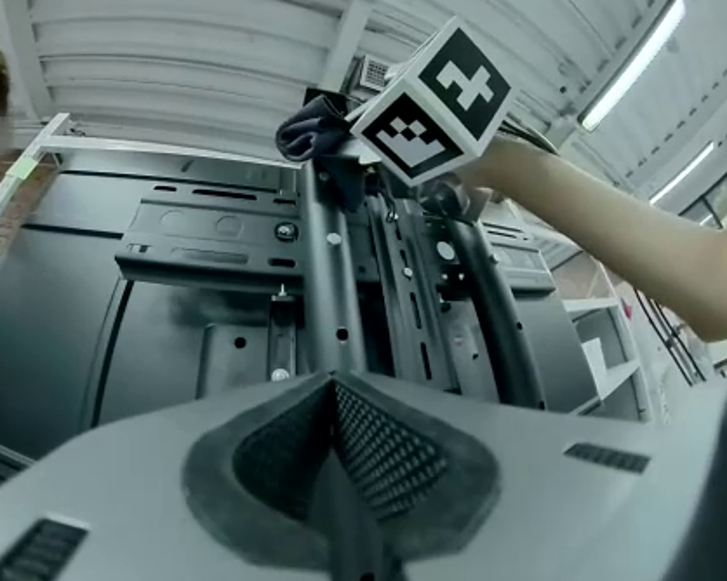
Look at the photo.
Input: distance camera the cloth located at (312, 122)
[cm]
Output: ~21.6 centimeters
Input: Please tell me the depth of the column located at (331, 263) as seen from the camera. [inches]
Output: ~9.2 inches
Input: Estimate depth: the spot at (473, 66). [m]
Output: ~0.116 meters
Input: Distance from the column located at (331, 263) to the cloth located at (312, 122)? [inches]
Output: ~5.5 inches
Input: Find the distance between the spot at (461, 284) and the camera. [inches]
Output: ~13.9 inches
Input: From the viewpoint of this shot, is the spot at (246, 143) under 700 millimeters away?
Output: nope
